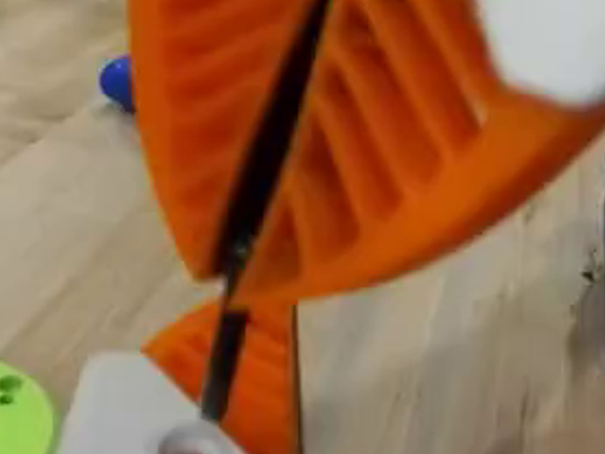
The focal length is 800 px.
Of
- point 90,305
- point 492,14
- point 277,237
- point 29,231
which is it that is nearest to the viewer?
point 492,14

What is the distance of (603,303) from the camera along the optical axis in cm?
45.8

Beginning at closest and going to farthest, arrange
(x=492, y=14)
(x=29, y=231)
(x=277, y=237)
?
(x=492, y=14), (x=277, y=237), (x=29, y=231)

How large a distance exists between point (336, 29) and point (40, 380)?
0.880ft

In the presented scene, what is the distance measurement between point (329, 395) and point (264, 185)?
239 mm

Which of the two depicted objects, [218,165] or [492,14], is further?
[218,165]

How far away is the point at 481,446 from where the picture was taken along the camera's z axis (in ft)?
1.164

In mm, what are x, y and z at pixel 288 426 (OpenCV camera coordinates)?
(-3, 42, 166)

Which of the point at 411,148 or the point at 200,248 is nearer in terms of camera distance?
the point at 411,148

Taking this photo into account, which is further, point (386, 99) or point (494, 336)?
point (494, 336)

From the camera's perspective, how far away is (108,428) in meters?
0.124

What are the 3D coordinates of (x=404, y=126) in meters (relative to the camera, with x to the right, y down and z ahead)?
(0.015, -0.015, 0.120)

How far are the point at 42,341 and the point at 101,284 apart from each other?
0.049m

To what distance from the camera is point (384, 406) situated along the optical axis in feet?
1.198

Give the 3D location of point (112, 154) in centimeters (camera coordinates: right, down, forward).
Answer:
(-12.0, -4.6, 50.6)

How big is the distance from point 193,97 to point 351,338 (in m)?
0.277

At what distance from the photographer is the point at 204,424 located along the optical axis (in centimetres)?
15.8

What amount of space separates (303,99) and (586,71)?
2.11 inches

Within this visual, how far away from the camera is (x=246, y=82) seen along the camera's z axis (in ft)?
0.446

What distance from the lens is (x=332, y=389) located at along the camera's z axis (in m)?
0.369

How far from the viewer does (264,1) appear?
133mm

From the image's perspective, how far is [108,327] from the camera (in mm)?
378
